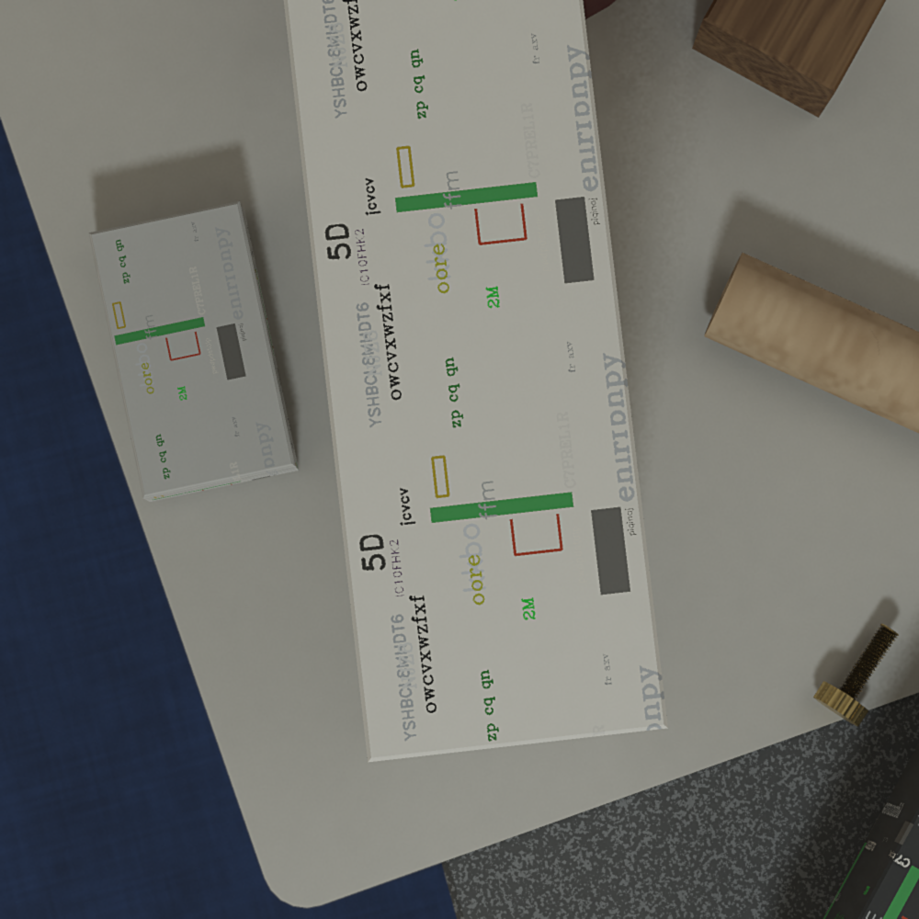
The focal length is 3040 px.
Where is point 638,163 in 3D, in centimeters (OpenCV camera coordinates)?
(4.9, -8.1, 83.3)

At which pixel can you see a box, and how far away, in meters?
(474, 373), 0.608 meters

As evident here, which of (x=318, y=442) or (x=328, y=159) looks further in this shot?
(x=318, y=442)

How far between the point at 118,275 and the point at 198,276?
0.070 feet

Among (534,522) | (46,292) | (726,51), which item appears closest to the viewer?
(534,522)

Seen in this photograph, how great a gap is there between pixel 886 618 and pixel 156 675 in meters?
0.880

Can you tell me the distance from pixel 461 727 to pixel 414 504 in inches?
1.79

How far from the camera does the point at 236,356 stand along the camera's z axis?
80.9cm

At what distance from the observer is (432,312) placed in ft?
1.996

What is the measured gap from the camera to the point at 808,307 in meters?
0.806

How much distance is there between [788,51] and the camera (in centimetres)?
79.5

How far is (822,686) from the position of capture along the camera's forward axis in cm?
81.4

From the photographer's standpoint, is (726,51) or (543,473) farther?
(726,51)

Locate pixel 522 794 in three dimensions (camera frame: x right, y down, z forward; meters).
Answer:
(0.017, 0.091, 0.822)

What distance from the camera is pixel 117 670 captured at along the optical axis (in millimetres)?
1656

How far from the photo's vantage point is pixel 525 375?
0.608 metres

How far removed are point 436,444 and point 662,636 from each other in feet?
0.759

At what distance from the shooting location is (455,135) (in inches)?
24.05
